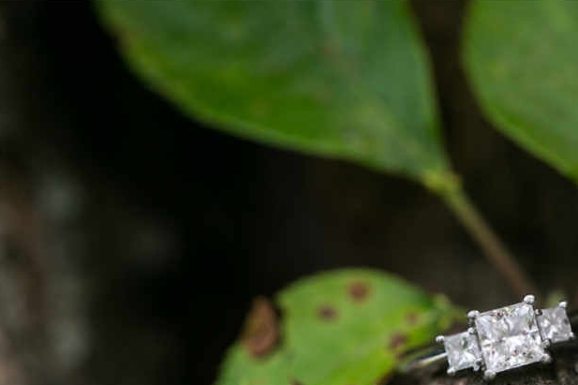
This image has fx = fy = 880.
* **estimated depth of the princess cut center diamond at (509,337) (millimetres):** 73
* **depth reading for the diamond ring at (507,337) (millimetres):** 73
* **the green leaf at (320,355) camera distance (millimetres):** 103
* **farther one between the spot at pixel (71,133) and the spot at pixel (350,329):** spot at pixel (71,133)
